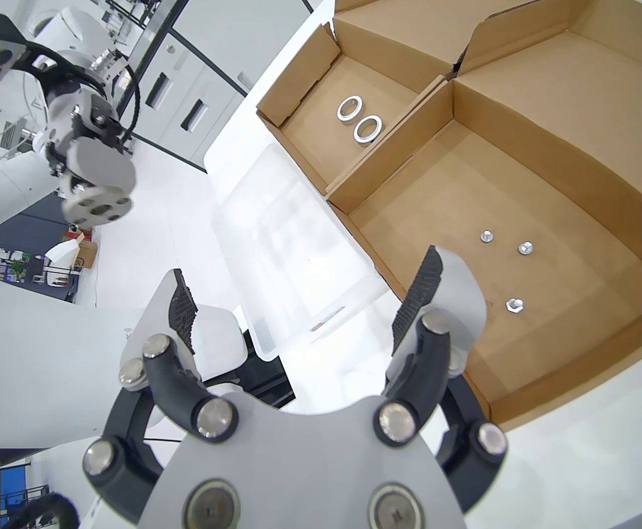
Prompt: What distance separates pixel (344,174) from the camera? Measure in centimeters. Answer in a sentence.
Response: Pixel (344,174) is at a depth of 33.9 cm.

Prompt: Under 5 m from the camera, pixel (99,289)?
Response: yes

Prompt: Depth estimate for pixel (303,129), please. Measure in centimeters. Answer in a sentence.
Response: Pixel (303,129) is at a depth of 50.7 cm.

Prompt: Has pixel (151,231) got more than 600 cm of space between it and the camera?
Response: no

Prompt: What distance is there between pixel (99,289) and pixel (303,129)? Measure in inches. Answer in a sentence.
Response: The actual distance between pixel (99,289) and pixel (303,129) is close to 165.1 in.

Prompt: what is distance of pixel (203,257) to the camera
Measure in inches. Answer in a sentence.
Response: The distance from the camera to pixel (203,257) is 77.7 in.

